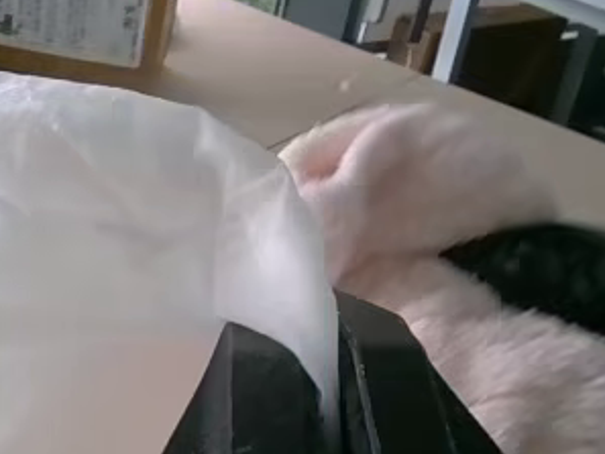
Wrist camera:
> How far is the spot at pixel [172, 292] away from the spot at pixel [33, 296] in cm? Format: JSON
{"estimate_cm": 1.7}
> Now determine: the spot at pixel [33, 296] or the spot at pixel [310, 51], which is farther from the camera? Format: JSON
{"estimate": "spot at pixel [310, 51]"}
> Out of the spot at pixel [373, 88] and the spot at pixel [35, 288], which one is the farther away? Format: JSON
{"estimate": "spot at pixel [373, 88]"}
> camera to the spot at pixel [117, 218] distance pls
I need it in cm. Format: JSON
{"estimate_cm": 9.8}
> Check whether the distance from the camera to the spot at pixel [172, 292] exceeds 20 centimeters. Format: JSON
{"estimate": false}
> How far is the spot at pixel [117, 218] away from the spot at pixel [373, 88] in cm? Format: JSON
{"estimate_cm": 54.2}
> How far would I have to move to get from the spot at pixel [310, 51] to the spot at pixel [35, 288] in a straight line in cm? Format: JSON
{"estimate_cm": 59.3}
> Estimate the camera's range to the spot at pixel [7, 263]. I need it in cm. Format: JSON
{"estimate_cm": 9.5}
